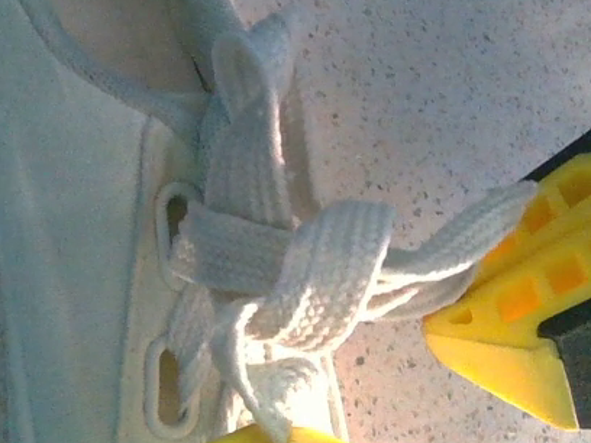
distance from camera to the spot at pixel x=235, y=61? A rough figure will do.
11cm
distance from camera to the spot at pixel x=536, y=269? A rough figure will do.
13cm
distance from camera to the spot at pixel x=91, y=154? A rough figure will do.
12cm
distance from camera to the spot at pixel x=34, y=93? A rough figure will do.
12cm
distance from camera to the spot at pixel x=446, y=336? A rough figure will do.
14cm
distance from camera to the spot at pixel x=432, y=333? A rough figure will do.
15cm
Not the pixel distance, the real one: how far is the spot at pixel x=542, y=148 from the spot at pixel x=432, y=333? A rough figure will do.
19cm
